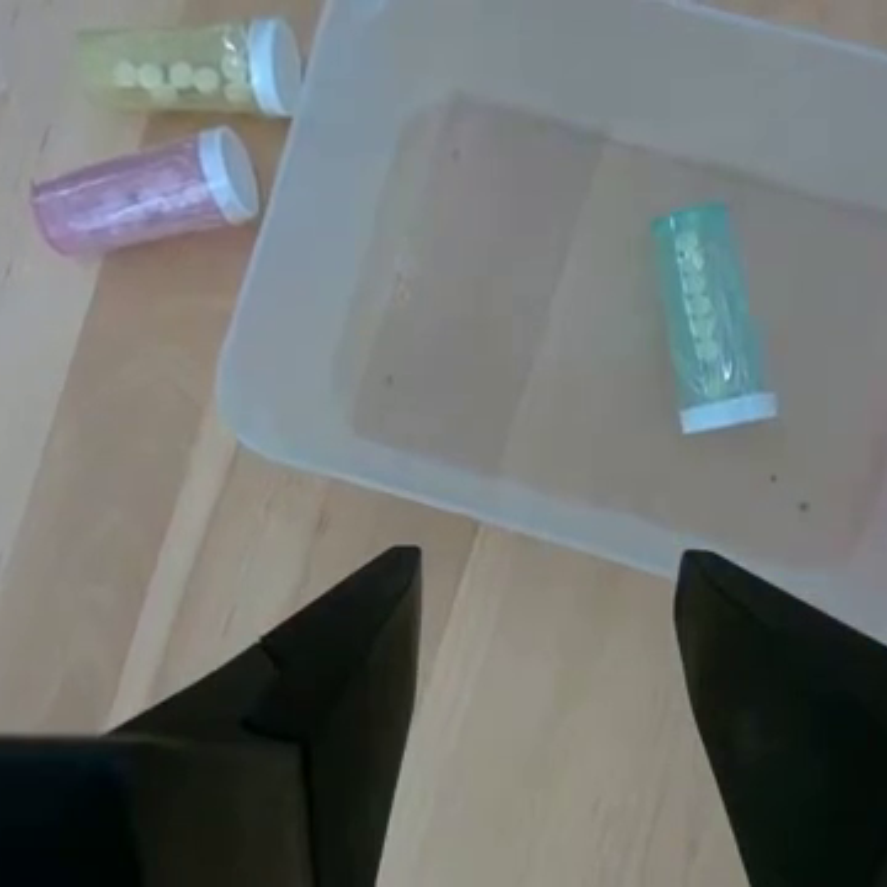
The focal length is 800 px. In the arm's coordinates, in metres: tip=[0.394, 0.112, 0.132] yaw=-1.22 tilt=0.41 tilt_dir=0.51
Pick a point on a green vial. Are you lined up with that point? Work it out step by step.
Green vial: pixel (708, 314)
Spot straight below the gripper: (545, 540)
Offset right in the image ~ 0.046 m
Offset up in the image ~ 0.064 m
Image right, in the arm's axes = (cos(yaw), sin(yaw)) = (cos(-1.22), sin(-1.22)) = (0.344, -0.939)
Image up, in the arm's axes = (-sin(yaw), cos(yaw)) = (0.939, 0.344)
Move = offset right * image right + offset up * image up = 0.046 * (0.344, -0.939) + 0.064 * (0.939, 0.344) = (0.076, -0.021) m
Target = tip + move = (0.394, 0.112) + (0.076, -0.021) = (0.470, 0.091) m
Length of the move = sqrt(0.076**2 + (-0.021)**2) = 0.079 m
Lined up (within 0.02 m)? 0.079 >= 0.02, so no
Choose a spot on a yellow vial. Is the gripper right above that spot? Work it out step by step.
Yellow vial: pixel (190, 65)
Spot straight below the gripper: (545, 540)
Offset right in the image ~ -0.106 m
Offset up in the image ~ 0.144 m
Image right, in the arm's axes = (cos(yaw), sin(yaw)) = (cos(-1.22), sin(-1.22)) = (0.344, -0.939)
Image up, in the arm's axes = (-sin(yaw), cos(yaw)) = (0.939, 0.344)
Move = offset right * image right + offset up * image up = -0.106 * (0.344, -0.939) + 0.144 * (0.939, 0.344) = (0.099, 0.149) m
Target = tip + move = (0.394, 0.112) + (0.099, 0.149) = (0.493, 0.261) m
Length of the move = sqrt(0.099**2 + 0.149**2) = 0.179 m
Lined up (within 0.02 m)? 0.179 >= 0.02, so no
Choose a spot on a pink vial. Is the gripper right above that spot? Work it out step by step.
Pink vial: pixel (146, 190)
Spot straight below the gripper: (545, 540)
Offset right in the image ~ -0.118 m
Offset up in the image ~ 0.104 m
Image right, in the arm's axes = (cos(yaw), sin(yaw)) = (cos(-1.22), sin(-1.22)) = (0.344, -0.939)
Image up, in the arm's axes = (-sin(yaw), cos(yaw)) = (0.939, 0.344)
Move = offset right * image right + offset up * image up = -0.118 * (0.344, -0.939) + 0.104 * (0.939, 0.344) = (0.057, 0.147) m
Target = tip + move = (0.394, 0.112) + (0.057, 0.147) = (0.451, 0.259) m
Length of the move = sqrt(0.057**2 + 0.147**2) = 0.158 m
Lined up (within 0.02 m)? 0.158 >= 0.02, so no
